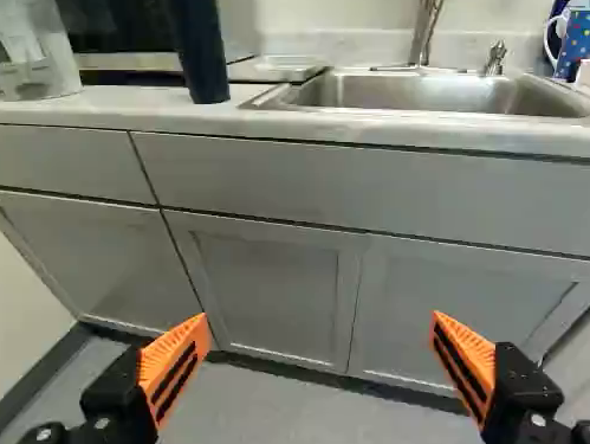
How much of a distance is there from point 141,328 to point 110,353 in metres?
0.236

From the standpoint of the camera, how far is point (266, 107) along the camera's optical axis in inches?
20.65

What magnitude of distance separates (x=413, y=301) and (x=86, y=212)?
838mm

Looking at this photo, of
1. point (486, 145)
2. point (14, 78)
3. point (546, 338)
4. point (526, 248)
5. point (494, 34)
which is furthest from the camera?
point (494, 34)

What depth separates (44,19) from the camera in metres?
0.625

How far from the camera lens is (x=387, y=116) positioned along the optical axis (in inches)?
17.76

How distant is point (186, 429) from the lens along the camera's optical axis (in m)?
0.848

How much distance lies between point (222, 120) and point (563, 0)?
0.904 m

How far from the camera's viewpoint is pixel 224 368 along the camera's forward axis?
3.309ft

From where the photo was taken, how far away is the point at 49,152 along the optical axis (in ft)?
2.176

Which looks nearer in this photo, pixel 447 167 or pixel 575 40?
pixel 447 167

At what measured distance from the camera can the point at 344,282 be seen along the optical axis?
662mm

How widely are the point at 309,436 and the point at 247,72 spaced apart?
105.5cm

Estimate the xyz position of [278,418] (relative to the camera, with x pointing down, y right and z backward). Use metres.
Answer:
(0.642, -0.055, -0.850)

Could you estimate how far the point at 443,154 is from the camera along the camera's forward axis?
1.413ft

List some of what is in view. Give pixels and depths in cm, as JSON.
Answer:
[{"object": "dark tumbler", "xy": [198, 45], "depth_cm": 51.4}, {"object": "countertop", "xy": [130, 101], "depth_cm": 61.1}, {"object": "cabinet doors", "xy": [271, 283], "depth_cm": 73.5}]

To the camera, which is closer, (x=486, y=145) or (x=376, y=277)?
(x=486, y=145)

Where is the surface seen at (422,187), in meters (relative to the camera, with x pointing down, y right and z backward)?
(-0.056, 0.216, -0.468)
